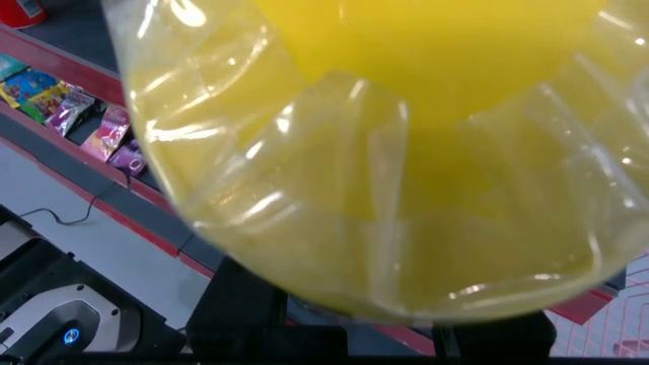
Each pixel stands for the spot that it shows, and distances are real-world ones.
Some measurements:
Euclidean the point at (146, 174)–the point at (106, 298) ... 52.1 cm
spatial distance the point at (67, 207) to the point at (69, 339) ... 131.5 cm
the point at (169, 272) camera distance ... 123.6 cm
